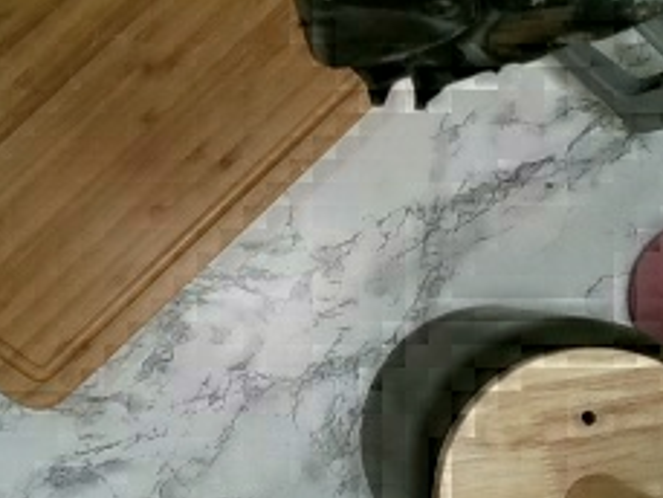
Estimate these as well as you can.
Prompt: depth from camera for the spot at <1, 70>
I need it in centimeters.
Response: 51.3 cm

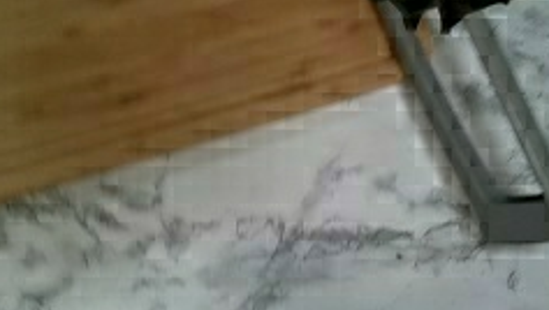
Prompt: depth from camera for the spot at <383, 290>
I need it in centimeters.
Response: 45.9 cm

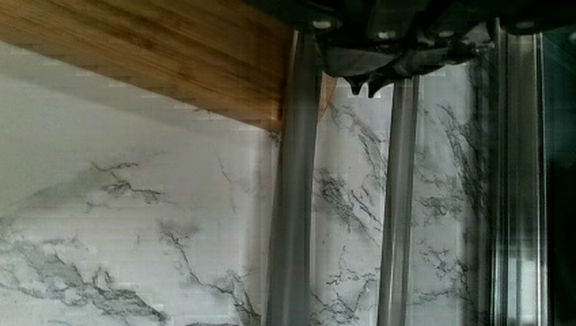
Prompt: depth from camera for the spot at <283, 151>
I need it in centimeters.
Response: 20.1 cm

